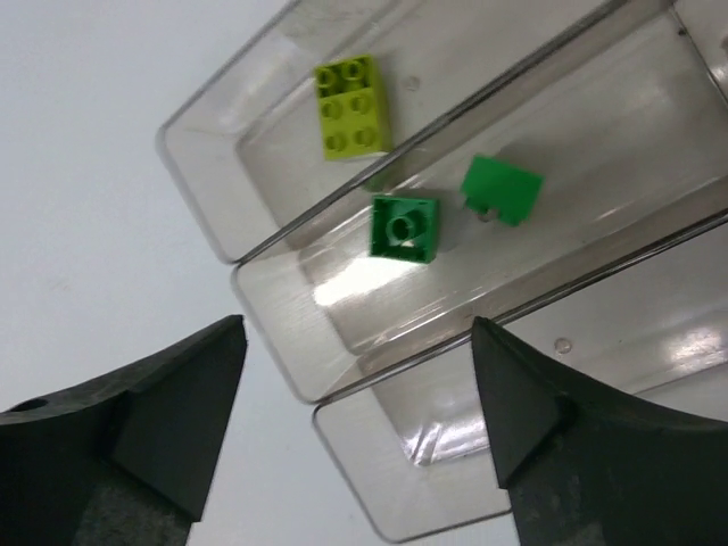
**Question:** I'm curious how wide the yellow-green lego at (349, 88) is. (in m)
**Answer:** 0.034 metres or so.

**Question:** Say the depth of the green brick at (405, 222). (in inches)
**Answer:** I'd say 9.0 inches.

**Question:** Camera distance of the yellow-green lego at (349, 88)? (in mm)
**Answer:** Looks like 225 millimetres.

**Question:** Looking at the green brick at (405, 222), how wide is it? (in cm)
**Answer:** About 3.3 centimetres.

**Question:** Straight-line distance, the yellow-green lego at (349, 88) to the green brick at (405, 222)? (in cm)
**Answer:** Approximately 7.3 centimetres.

